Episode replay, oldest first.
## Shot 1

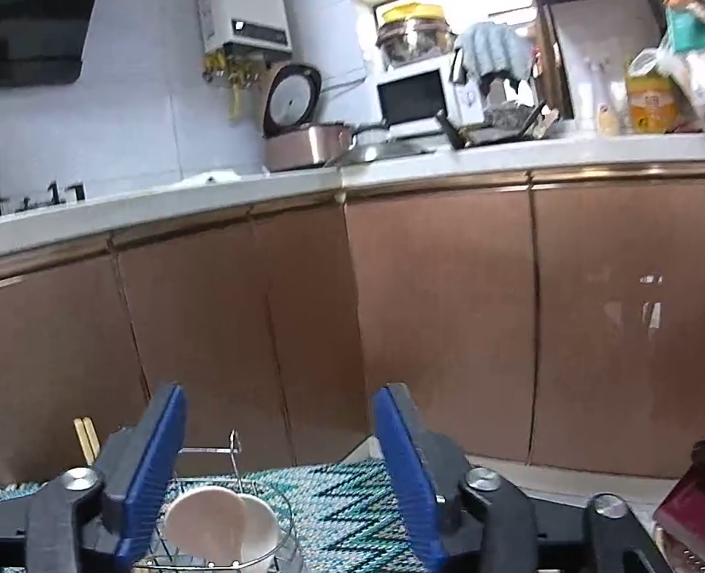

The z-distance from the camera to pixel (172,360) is 682 millimetres.
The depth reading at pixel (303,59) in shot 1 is 1627 millimetres.
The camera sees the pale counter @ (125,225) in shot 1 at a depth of 596 millimetres.
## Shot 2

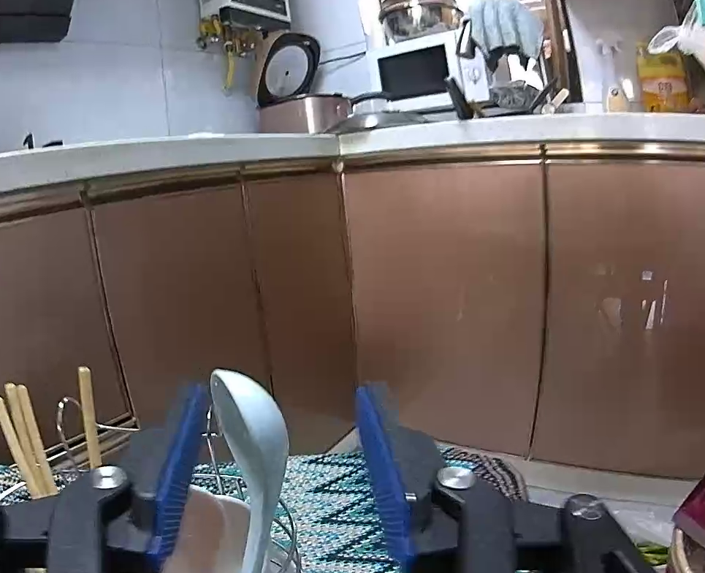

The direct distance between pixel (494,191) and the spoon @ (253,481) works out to 785 millimetres.
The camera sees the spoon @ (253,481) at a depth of 156 millimetres.
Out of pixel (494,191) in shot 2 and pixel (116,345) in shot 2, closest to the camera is pixel (116,345) in shot 2.
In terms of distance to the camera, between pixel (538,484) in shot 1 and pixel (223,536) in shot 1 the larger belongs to pixel (538,484) in shot 1.
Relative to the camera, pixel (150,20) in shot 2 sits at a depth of 1104 millimetres.
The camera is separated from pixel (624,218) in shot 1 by 746 millimetres.
